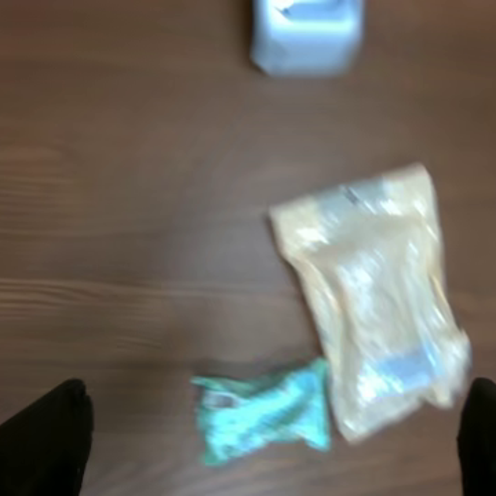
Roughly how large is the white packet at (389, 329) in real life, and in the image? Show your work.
Physical size ≈ 22.6 cm
Opposite edges: (346, 185), (413, 409)
Size in pixels = sqrt((413 - 346)^2 + (409 - 185)^2) = 234 px
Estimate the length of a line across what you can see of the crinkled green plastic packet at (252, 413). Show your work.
Physical size ≈ 11.7 cm
Opposite edges: (197, 421), (325, 403)
Size in pixels = sqrt((325 - 197)^2 + (421 - 403)^2) = 129 px
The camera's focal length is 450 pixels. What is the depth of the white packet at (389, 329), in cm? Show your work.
Depth = focal length * physical size / size in pixels = 450 * 22.6 / 234 = 43.5 cm
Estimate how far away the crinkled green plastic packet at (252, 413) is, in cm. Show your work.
Depth = focal length * physical size / size in pixels = 450 * 11.7 / 129 = 40.8 cm
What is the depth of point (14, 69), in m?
0.415
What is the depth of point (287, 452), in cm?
42.5
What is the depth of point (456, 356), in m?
0.431
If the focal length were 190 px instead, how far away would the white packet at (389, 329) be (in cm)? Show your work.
Depth = focal length * physical size / size in pixels = 190 * 22.6 / 234 = 18.4 cm
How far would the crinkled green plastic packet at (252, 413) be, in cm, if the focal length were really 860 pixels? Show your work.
Depth = focal length * physical size / size in pixels = 860 * 11.7 / 129 = 78.0 cm
